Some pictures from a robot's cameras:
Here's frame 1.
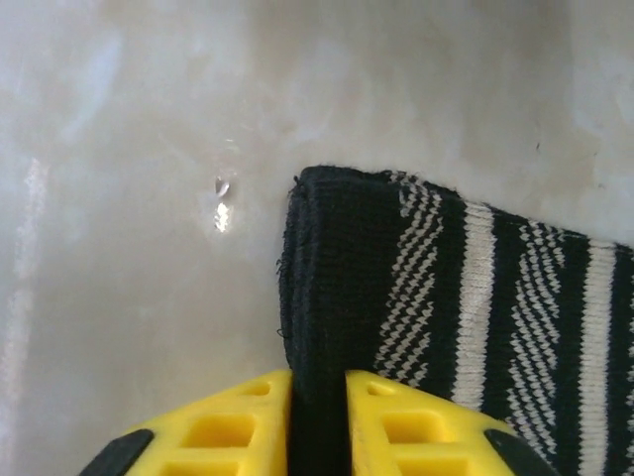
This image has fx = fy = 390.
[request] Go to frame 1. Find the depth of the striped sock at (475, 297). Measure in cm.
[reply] 10.9 cm.
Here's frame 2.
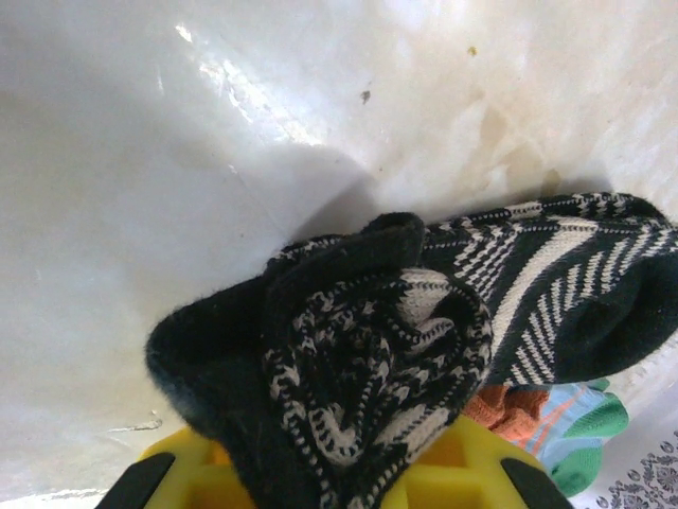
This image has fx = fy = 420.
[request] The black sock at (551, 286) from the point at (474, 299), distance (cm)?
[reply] 5.4 cm.
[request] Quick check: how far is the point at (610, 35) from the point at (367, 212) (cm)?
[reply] 6.9 cm.
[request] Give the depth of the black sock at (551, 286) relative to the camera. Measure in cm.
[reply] 11.4 cm.
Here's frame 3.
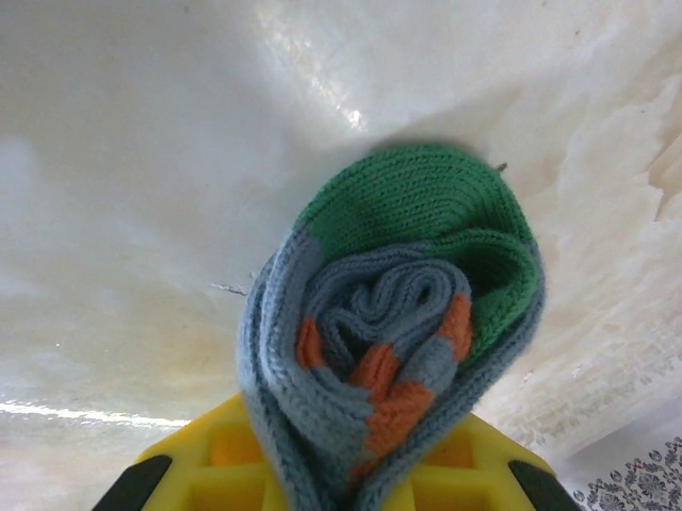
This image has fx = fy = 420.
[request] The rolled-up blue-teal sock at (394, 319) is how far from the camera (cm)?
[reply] 7.5 cm.
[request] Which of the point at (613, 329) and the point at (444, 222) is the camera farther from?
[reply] The point at (613, 329).
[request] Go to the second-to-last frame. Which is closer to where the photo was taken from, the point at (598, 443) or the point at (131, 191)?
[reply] The point at (131, 191).
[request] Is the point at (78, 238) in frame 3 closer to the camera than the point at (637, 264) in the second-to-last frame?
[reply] Yep.
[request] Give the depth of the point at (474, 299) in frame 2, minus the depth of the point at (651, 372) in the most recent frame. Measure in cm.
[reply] -26.4 cm.
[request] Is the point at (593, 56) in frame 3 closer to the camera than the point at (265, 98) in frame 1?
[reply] Yep.
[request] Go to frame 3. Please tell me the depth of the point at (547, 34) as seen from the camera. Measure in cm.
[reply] 6.8 cm.
